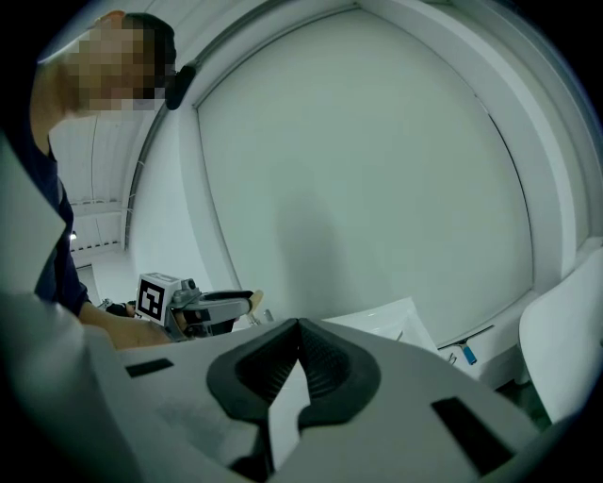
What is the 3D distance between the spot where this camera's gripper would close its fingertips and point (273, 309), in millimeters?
660

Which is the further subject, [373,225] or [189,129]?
[189,129]

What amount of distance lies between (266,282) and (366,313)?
470 mm

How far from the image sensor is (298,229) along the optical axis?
0.575 metres

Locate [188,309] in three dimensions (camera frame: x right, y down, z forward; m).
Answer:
(-0.169, 0.101, 0.167)

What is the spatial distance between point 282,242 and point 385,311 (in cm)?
46.2

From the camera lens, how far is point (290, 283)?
622 mm

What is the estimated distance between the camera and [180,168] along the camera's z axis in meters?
0.602

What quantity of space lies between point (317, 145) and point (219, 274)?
75.2cm

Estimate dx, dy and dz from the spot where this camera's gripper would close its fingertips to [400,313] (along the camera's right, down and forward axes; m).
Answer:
(0.287, 0.150, 0.226)

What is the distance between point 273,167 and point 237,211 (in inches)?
11.19

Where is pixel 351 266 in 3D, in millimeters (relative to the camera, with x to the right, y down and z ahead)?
(188, 92, 518)

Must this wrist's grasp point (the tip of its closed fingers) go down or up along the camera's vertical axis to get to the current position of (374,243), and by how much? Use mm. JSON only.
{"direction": "up", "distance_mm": 47}

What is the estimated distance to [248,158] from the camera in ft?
2.032

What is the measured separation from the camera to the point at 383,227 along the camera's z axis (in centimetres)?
46.0

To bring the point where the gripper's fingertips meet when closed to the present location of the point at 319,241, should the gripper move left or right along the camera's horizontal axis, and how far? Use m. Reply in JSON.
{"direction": "right", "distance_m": 0.075}

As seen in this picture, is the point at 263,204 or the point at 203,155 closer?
the point at 263,204

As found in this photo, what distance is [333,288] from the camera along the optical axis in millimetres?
555

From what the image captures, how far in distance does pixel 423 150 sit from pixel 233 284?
104.3 cm

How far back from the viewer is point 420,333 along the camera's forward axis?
24.2cm

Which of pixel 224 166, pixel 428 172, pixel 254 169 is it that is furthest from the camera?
pixel 224 166

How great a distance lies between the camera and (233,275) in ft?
2.391

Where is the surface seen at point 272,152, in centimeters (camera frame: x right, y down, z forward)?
(-13.2, -40.2, 57.0)

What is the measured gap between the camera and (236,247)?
0.713 meters

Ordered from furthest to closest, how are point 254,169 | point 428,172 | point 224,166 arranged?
point 224,166 > point 254,169 > point 428,172

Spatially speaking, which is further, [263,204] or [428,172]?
[263,204]

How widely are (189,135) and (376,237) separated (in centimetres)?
127.2
